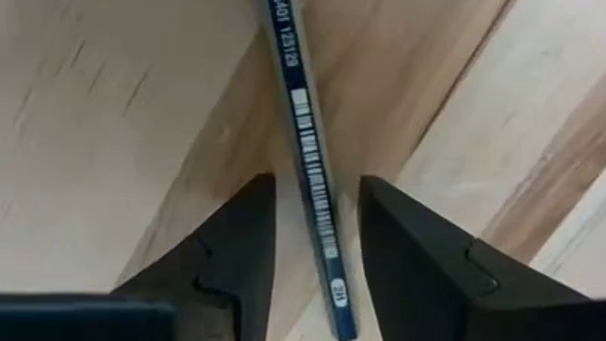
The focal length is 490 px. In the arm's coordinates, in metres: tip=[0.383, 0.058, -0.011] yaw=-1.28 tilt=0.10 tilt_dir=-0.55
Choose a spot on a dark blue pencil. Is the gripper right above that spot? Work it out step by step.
Dark blue pencil: at (296, 96)
Where the gripper would land: (326, 200)
Gap right in the picture ≈ -0.007 m
Gap up in the picture ≈ 0.025 m
Picture right, in the arm's axes = (cos(yaw), sin(yaw)) = (cos(-1.28), sin(-1.28)) = (0.287, -0.958)
Picture up, in the arm's axes = (-sin(yaw), cos(yaw)) = (0.958, 0.287)
Move = gap right × picture right + gap up × picture up = -0.007 × (0.287, -0.958) + 0.025 × (0.958, 0.287) = (0.022, 0.014) m
New position = tip + move = (0.383, 0.058) + (0.022, 0.014) = (0.405, 0.072) m
Distance to move = √(0.022² + 0.014²) = 0.026 m
Lined up (within 0.02 m)? 0.026 ≥ 0.02, so no
